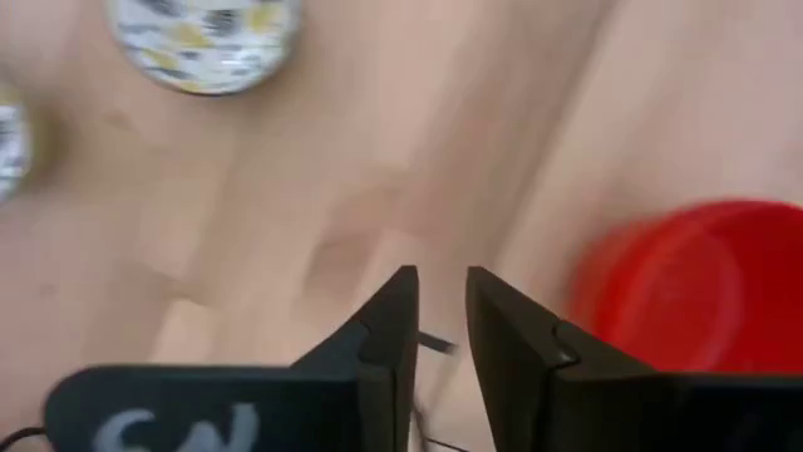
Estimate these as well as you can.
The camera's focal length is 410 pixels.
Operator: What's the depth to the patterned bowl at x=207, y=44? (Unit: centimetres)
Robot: 30.9 cm
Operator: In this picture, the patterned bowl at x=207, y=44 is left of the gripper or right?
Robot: left
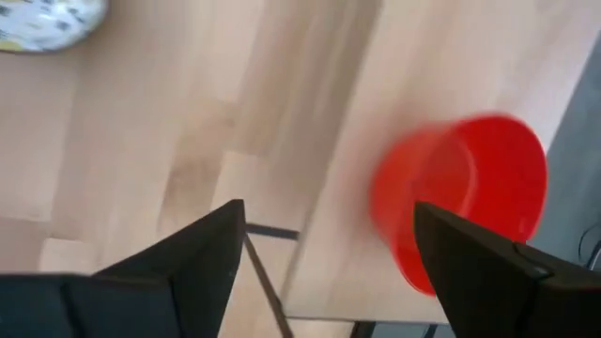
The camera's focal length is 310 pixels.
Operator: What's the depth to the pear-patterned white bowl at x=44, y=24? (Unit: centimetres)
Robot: 23.6 cm
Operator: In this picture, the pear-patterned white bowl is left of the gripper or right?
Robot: left
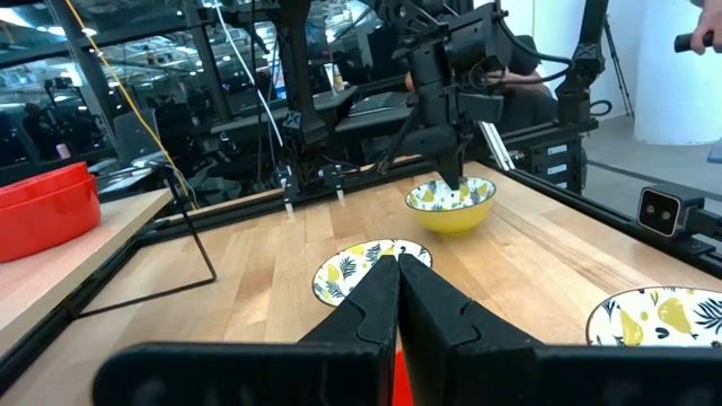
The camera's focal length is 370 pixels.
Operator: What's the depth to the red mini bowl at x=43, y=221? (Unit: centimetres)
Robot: 31.9 cm
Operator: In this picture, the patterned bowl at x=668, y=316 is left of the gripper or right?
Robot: right
